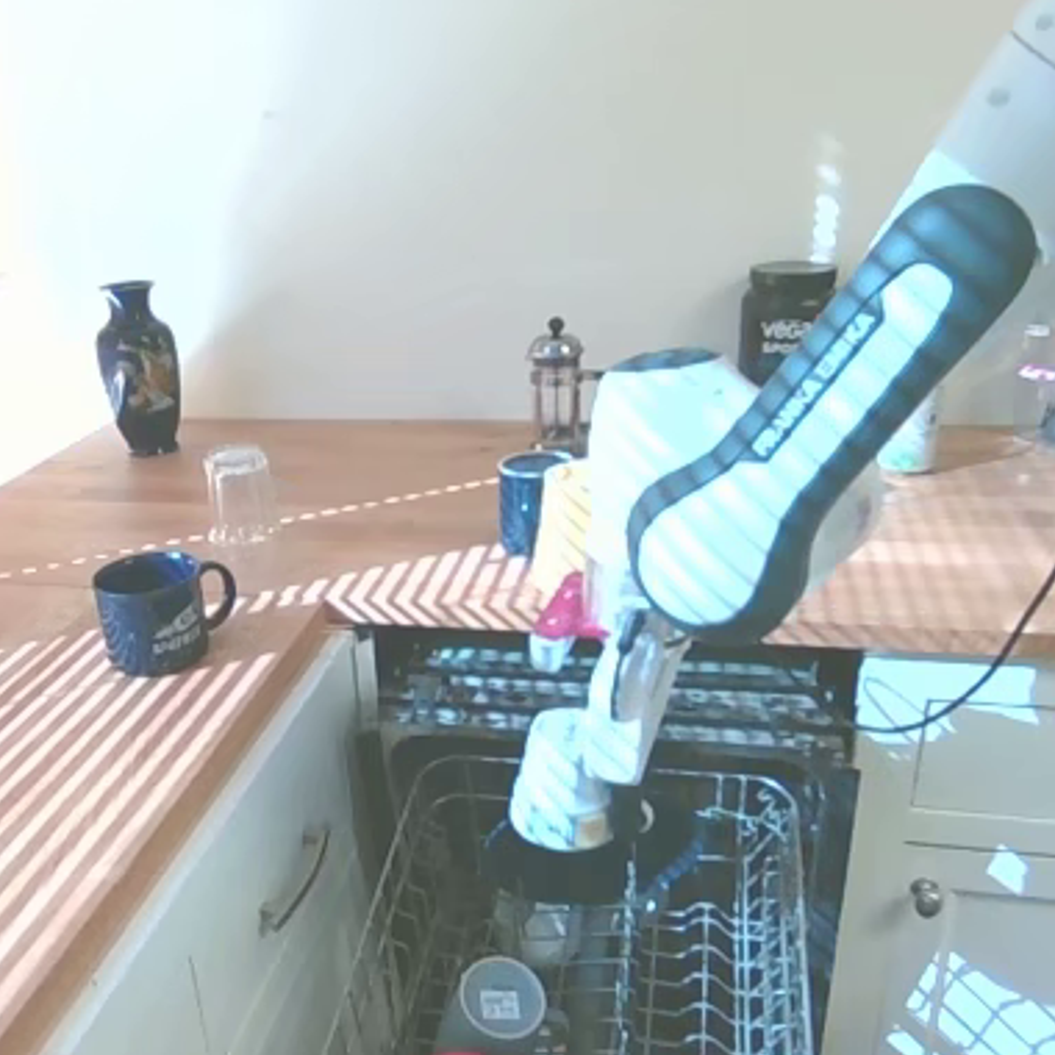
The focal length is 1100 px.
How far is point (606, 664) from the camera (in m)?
0.693
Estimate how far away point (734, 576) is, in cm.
56.0
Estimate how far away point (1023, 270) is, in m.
0.477
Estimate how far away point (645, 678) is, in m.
0.682
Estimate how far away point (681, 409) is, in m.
0.657
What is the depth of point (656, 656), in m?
0.710
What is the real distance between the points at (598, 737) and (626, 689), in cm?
3.6
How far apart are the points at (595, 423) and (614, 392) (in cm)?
2.6
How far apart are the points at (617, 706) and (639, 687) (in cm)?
1.8
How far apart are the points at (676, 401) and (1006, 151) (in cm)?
21.8
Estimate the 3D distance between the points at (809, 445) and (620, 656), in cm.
19.4
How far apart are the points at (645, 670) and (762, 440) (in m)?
0.194
